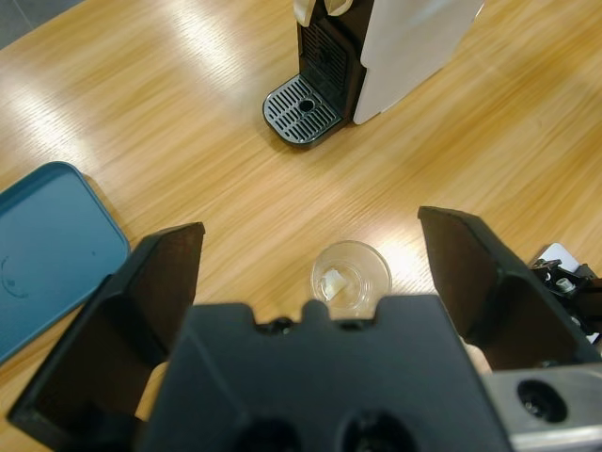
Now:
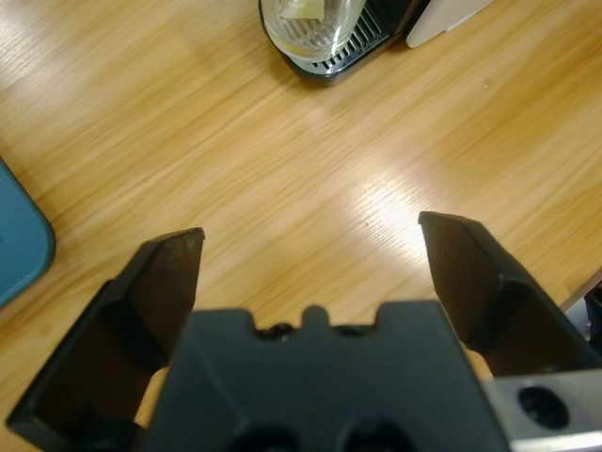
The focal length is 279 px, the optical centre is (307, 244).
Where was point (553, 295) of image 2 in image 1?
hidden
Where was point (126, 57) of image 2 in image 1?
[184, 143]
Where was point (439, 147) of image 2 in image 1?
[386, 181]
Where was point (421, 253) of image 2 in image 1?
[383, 252]
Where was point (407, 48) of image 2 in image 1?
[355, 125]
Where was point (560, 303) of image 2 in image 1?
hidden
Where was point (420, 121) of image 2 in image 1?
[370, 166]
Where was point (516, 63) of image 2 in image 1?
[433, 125]
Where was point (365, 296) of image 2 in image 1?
[344, 285]
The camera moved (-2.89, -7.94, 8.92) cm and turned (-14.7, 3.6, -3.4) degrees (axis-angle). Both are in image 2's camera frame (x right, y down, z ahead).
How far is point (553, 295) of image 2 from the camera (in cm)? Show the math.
Same point in image 1: hidden, so can't triangulate
Depth by eye ≈ 26.2 cm
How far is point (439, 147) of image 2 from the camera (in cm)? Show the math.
Same point in image 1: (386, 181)
Lens distortion: small
Without the rotation = (386, 181) rotated by (14.7, -3.6, 3.4) degrees = (380, 106)
Shift in x = 380 − 439 = -59 px
Pixels from centre = 380 − 307 = 73 px
Depth = (focal length × move right − pixels from centre × move ahead) ÷ shift = (279 × (-2.89) − 73 × 8.92) ÷ (-59) = (-806.31 − 651.16) ÷ (-59) = -1457.47 ÷ (-59) = 24.7 cm
